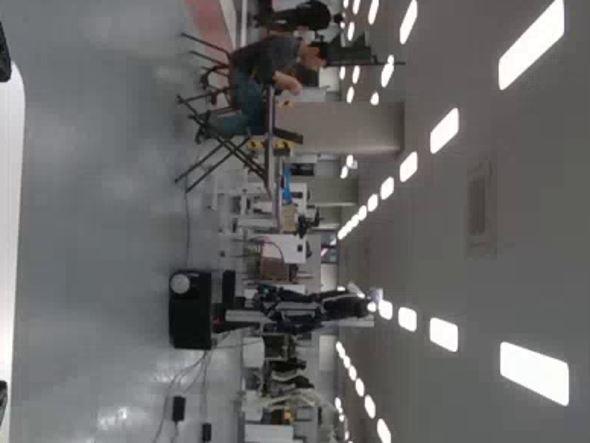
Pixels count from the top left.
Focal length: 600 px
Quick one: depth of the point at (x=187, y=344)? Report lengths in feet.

The camera is 14.4 ft from the point at (x=187, y=344).

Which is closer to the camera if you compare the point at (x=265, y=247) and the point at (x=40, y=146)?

Should be the point at (x=40, y=146).

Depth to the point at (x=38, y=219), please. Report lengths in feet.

Somewhere near 7.4 ft.

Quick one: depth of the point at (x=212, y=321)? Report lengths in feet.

14.7 ft.

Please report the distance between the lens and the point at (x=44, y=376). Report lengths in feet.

Roughly 7.5 ft.

